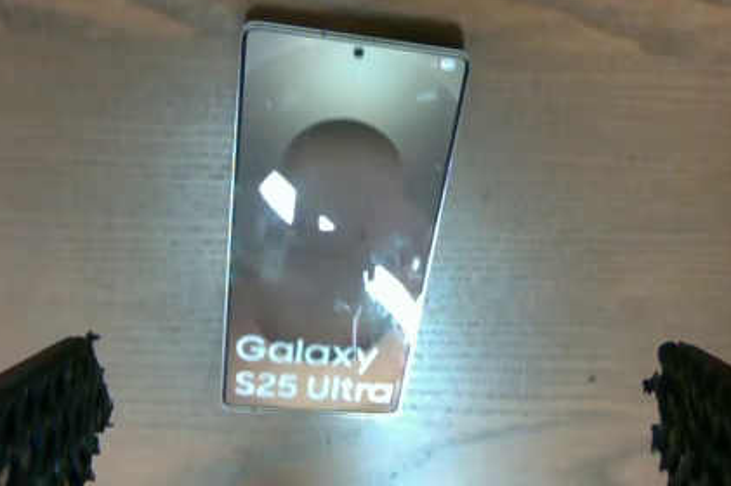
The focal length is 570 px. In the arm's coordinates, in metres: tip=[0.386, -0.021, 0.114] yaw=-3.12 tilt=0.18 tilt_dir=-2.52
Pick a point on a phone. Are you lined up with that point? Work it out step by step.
Phone: at (348, 96)
Spot straight below the gripper: (343, 155)
Error right in the picture ≈ 0.002 m
Error up in the picture ≈ 0.021 m
Picture right, in the arm's axes = (cos(yaw), sin(yaw)) = (cos(-3.12), sin(-3.12)) = (-1.000, -0.022)
Picture up, in the arm's axes = (-sin(yaw), cos(yaw)) = (0.022, -1.000)
Move = error right * picture right + error up * picture up = 0.002 * (-1.000, -0.022) + 0.021 * (0.022, -1.000) = (-0.002, -0.021) m
Goal = tip + move = (0.386, -0.021) + (-0.002, -0.021) = (0.384, -0.042) m
Distance to move = sqrt((-0.002)^2 + (-0.021)^2) = 0.021 m
Lined up (within 0.02 m)? 0.021 >= 0.02, so no
